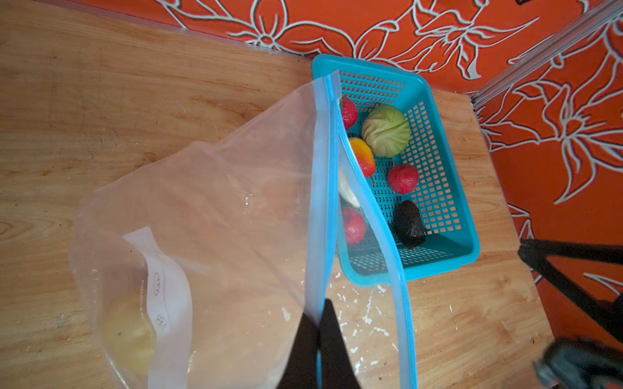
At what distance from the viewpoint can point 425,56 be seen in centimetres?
57.4

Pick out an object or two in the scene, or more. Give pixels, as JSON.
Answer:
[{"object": "zip-top bag", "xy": [219, 201]}]

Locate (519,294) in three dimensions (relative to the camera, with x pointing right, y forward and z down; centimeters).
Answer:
(47.9, 51.3, 23.9)

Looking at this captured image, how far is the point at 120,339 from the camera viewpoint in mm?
260

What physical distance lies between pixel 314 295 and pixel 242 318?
28.6 cm

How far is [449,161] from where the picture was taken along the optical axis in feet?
1.340

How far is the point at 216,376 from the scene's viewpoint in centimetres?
28.1

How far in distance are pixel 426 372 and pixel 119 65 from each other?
0.714 meters

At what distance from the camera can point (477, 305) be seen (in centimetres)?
46.2

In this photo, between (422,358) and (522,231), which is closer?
(422,358)

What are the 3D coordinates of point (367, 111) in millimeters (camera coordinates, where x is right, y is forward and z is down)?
(117, 499, -161)

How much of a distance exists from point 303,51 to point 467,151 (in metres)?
0.505

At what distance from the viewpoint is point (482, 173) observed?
1.975ft

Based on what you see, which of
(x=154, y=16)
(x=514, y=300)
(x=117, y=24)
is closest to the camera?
(x=117, y=24)

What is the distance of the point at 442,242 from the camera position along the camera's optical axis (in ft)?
1.332

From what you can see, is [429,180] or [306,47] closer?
[429,180]

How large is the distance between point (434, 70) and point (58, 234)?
2.724ft

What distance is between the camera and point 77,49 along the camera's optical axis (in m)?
0.344
